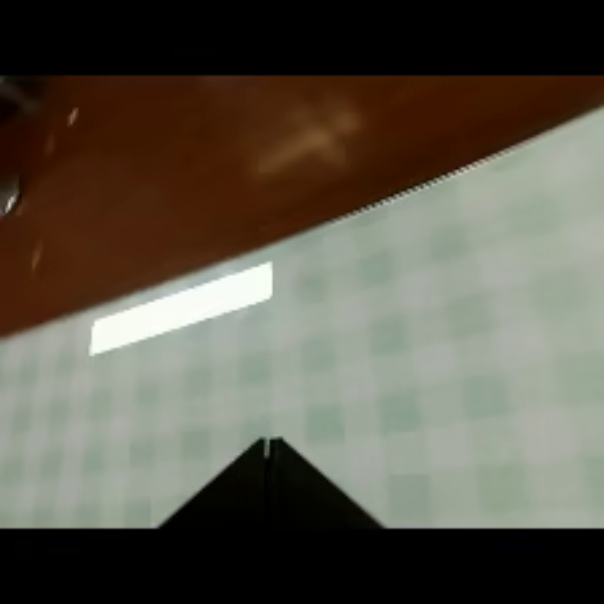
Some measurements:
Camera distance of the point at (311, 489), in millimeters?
153
